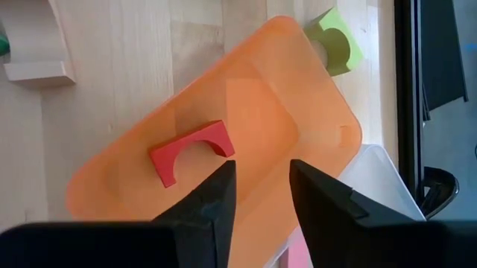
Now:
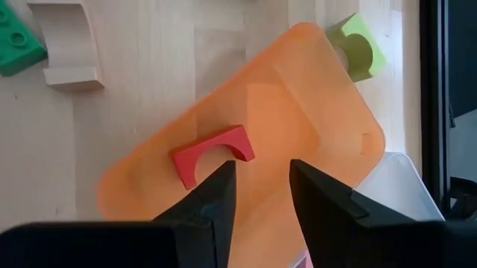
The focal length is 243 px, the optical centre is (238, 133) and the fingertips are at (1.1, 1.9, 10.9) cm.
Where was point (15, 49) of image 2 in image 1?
out of view
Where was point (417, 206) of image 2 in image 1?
[393, 197]
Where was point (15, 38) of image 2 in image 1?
out of view
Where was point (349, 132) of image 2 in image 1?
[328, 126]
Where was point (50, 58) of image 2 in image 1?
[12, 52]
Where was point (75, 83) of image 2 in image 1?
[41, 78]
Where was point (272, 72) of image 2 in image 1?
[250, 66]
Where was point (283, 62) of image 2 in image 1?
[261, 56]
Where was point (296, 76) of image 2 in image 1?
[274, 70]
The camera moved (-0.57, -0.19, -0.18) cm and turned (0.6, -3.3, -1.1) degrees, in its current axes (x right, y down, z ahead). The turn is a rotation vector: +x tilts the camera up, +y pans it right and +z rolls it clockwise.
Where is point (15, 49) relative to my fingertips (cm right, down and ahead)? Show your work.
Same point in image 1: out of view, so can't triangulate
Depth: about 15.5 cm
Right of the camera: about -14.4 cm
Down from the camera: about -5.4 cm
Offset = (right, down, depth) - fingertips = (-14.4, -5.4, 15.5) - (1.1, 1.9, 10.9) = (-15.5, -7.3, 4.6) cm
If I closed now, would that point be between the fingertips? no
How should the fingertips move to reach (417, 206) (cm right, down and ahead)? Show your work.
Same point in image 1: (393, 197)
Lens distortion: small
With the camera's turn undone = (393, 197) rotated by (-0.6, 3.3, 1.1) degrees = (413, 206)
Disparity in x = 413 - 417 = -4 px, too small to triangulate
Depth: about 22.3 cm
Right of the camera: about 16.6 cm
Down from the camera: about 6.8 cm
Offset = (right, down, depth) - fingertips = (16.6, 6.8, 22.3) - (1.1, 1.9, 10.9) = (15.5, 4.9, 11.4) cm
If I closed now, would that point be between the fingertips? no
